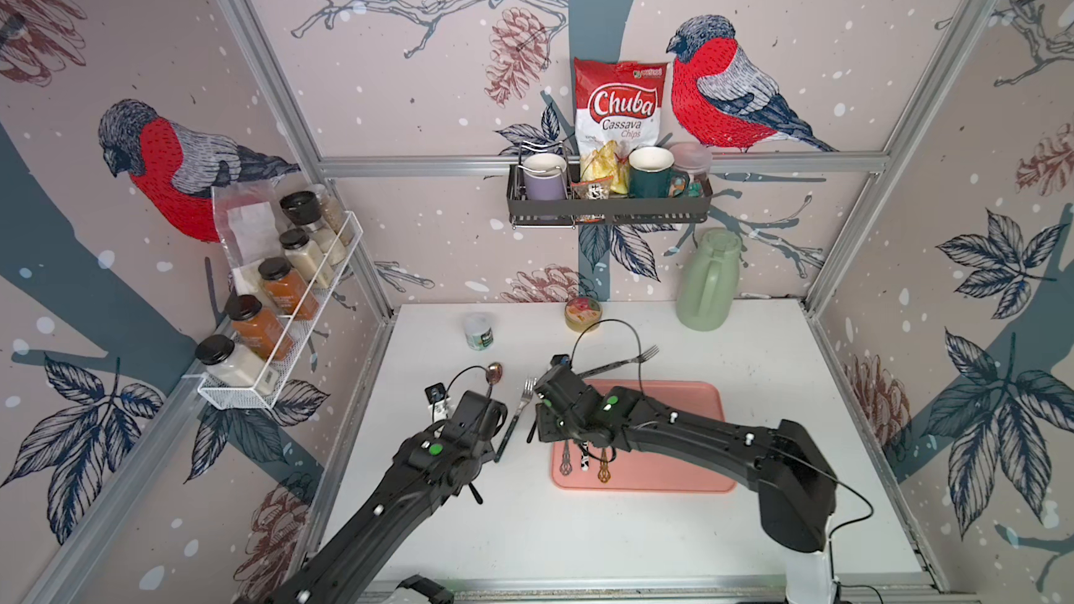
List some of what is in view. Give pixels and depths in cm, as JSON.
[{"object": "orange spice jar", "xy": [265, 334], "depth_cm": 67.5}, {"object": "clear acrylic spice rack", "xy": [246, 374], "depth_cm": 63.0}, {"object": "red-orange spice jar", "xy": [288, 292], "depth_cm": 72.2}, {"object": "beige spice jar", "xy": [302, 255], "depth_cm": 77.0}, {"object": "green plastic jug", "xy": [705, 294], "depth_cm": 103.1}, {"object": "small white jar", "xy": [479, 327], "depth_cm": 111.2}]
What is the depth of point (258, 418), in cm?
79.4
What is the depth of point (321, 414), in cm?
98.9
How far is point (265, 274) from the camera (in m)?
0.709
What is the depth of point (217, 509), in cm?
70.0
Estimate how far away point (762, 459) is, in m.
0.496
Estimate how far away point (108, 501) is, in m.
0.522
